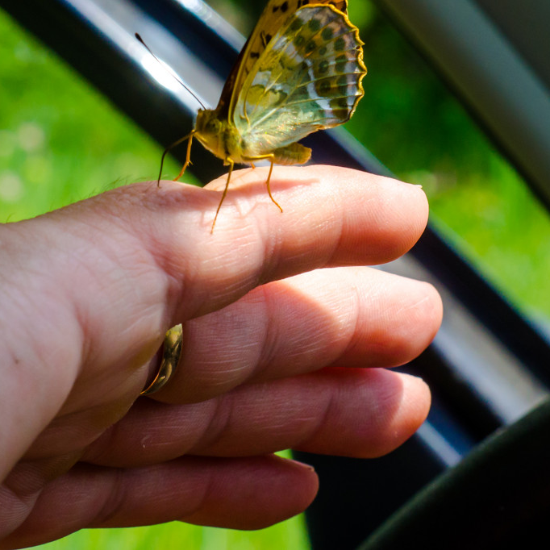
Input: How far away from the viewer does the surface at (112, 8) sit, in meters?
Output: 0.249 m
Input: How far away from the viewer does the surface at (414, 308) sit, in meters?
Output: 0.233 m
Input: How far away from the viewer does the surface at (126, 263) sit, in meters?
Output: 0.196 m
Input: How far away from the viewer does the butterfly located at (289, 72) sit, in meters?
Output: 0.243 m
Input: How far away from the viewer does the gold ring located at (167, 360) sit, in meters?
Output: 0.230 m
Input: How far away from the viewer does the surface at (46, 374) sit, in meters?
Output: 0.183 m
